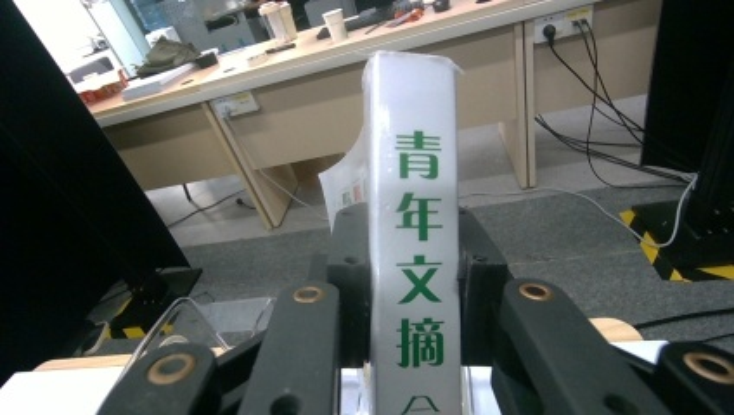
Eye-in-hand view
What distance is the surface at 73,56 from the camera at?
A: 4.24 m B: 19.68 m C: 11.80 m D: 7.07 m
A
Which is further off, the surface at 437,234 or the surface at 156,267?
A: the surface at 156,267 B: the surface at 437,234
A
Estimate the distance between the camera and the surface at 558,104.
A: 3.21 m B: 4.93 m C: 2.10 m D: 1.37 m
D
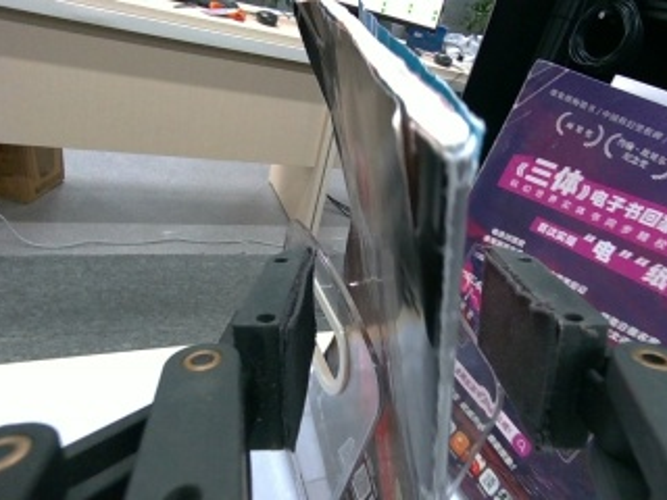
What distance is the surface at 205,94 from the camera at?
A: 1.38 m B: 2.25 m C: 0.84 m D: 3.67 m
A
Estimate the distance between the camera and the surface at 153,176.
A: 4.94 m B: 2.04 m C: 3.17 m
B
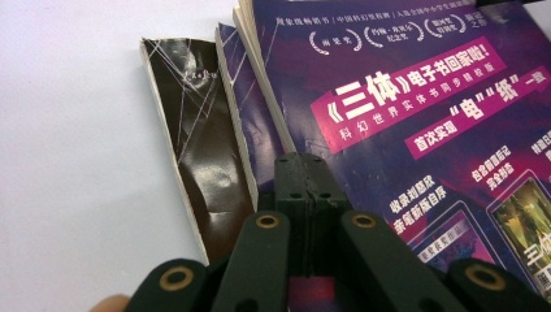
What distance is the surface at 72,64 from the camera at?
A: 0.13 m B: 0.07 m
A
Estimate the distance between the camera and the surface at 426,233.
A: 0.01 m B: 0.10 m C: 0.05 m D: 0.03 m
B
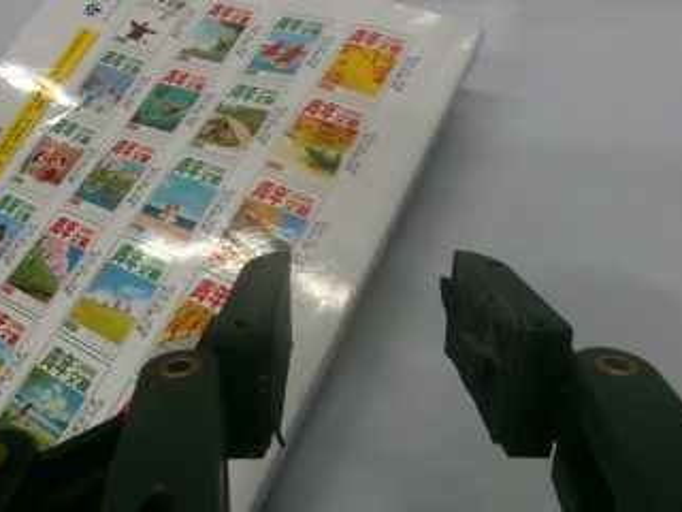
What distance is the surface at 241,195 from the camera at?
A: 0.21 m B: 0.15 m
B
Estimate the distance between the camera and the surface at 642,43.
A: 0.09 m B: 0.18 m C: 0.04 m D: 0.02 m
B
